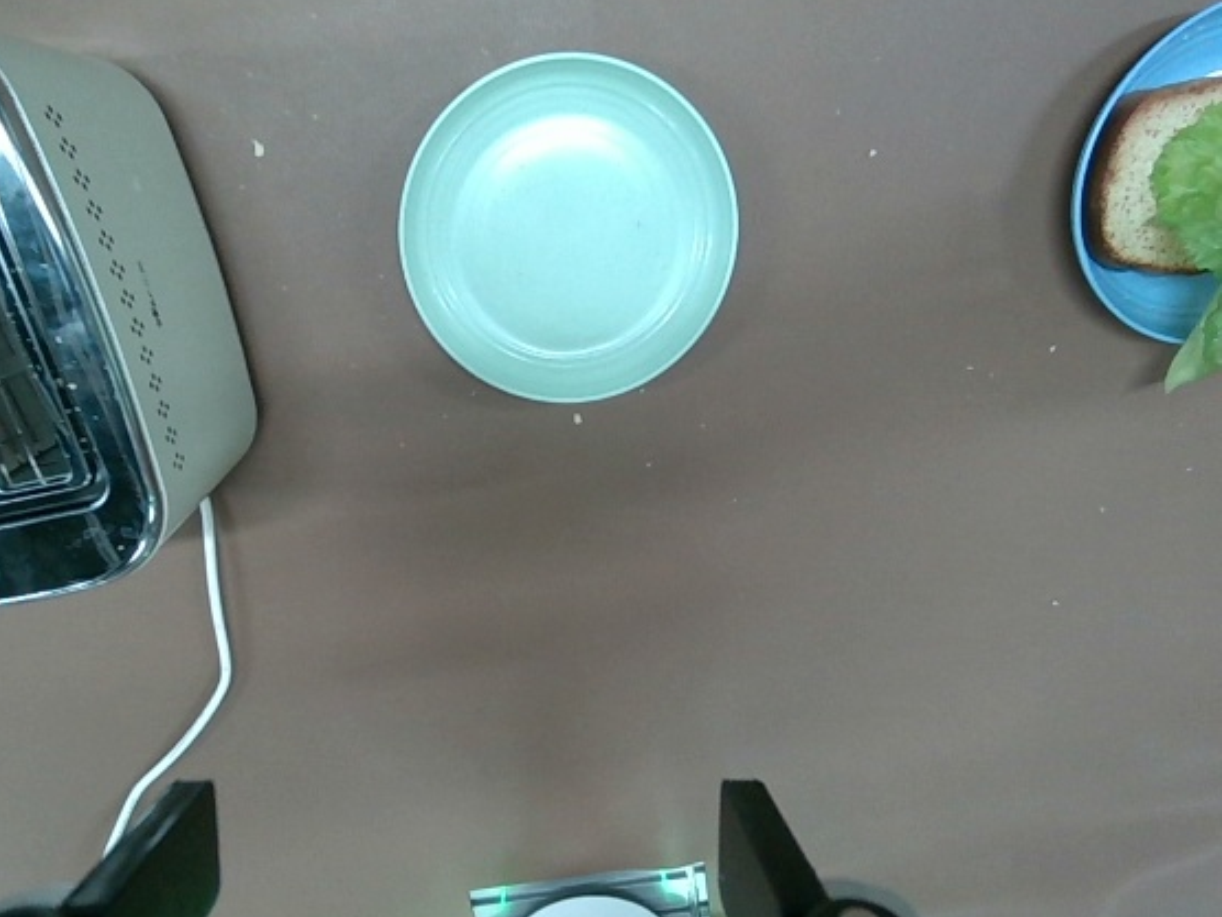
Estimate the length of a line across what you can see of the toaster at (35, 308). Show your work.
True size ≈ 24.6 cm
Opposite edges: (24, 43), (49, 597)
Size in the image = √((49 − 24)² + (597 − 43)²) = 555 px
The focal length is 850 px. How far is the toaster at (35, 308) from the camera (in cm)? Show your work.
Depth = focal length × true size ÷ size in the image = 850 × 24.6 ÷ 555 = 37.7 cm
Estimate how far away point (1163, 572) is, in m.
0.611
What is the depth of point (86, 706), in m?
0.634
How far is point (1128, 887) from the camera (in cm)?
71.3
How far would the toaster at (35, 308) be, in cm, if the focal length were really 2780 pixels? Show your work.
Depth = focal length × true size ÷ size in the image = 2780 × 24.6 ÷ 555 = 123.2 cm
